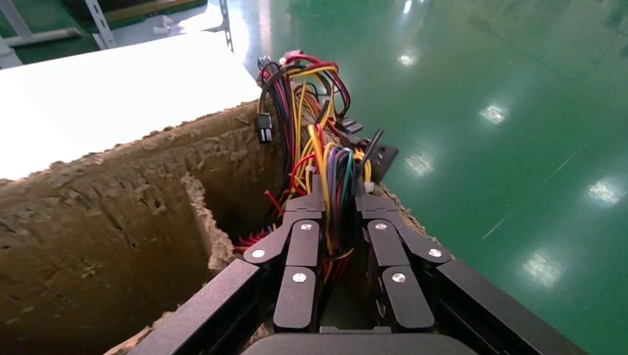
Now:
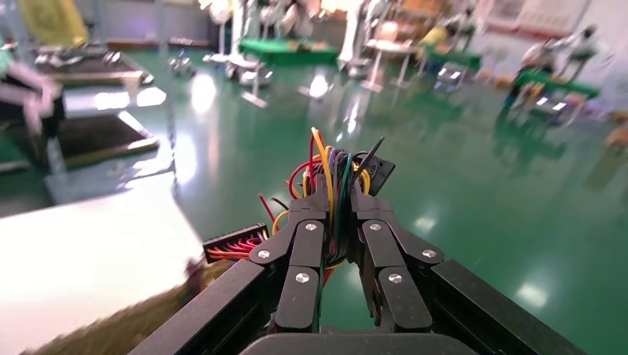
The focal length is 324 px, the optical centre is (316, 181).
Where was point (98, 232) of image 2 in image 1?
[147, 79]
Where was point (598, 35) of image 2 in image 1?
out of view
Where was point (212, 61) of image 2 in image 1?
out of view
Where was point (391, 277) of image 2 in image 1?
on the gripper
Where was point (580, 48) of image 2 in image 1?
out of view
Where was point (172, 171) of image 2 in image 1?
[225, 30]
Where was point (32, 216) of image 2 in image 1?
[72, 60]
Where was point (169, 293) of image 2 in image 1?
[243, 109]
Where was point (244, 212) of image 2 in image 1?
hidden
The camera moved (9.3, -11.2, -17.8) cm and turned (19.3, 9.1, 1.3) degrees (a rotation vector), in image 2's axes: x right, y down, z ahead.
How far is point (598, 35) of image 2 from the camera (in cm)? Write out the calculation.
In image 1: out of view, so can't triangulate
Depth: about 400.7 cm
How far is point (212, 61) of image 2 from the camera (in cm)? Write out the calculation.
In image 1: out of view, so can't triangulate
Depth: about 473.9 cm
